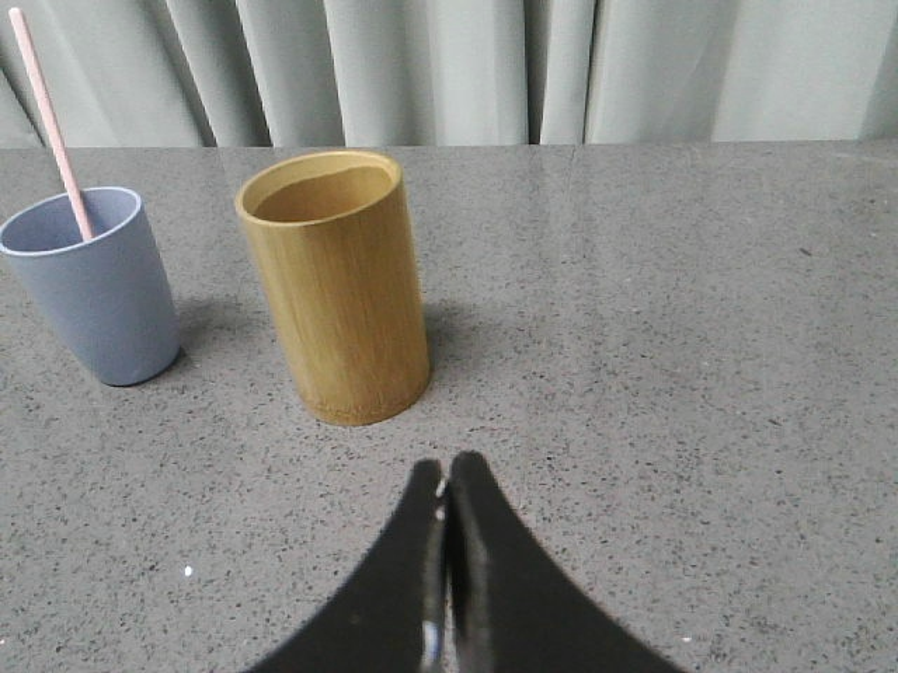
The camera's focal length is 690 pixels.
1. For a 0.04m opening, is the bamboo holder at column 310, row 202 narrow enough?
No
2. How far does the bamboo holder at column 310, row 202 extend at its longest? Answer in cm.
Approx. 14.7cm
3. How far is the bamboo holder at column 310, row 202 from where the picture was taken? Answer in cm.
Approx. 37.7cm
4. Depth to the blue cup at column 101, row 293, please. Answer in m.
Approx. 0.381m
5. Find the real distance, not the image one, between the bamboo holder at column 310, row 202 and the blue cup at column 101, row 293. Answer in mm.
Approx. 125mm
